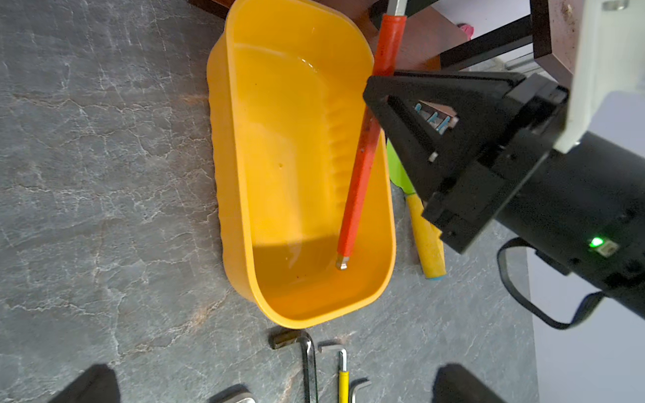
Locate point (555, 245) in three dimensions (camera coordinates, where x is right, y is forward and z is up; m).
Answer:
(0.099, 0.164, -0.017)

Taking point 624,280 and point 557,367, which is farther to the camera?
point 557,367

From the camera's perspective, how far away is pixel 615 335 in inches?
26.10

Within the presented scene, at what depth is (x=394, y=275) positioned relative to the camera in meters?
0.431

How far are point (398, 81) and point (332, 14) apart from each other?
0.473 ft

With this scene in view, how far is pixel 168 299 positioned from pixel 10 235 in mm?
109

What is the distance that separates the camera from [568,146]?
151mm

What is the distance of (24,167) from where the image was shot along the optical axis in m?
0.183

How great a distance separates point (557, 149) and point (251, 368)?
0.844ft

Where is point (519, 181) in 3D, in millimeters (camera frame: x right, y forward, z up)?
(75, 145, 8)

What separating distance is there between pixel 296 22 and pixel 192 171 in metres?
0.153

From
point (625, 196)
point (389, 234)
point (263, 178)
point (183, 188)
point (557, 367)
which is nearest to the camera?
point (625, 196)

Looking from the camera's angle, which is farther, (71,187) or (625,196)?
(71,187)

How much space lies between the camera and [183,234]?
251mm

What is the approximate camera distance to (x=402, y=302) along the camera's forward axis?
1.437ft

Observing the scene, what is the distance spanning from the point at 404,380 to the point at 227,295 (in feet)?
0.871

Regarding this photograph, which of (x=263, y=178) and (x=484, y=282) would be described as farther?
(x=484, y=282)

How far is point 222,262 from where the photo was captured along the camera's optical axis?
0.273 metres

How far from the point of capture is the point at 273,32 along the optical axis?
29.4 centimetres

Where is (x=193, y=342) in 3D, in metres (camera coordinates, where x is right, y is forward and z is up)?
(-0.102, 0.252, -0.104)

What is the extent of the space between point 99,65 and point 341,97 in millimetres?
222

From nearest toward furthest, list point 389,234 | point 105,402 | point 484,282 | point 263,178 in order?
point 105,402
point 263,178
point 389,234
point 484,282

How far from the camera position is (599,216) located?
151 millimetres
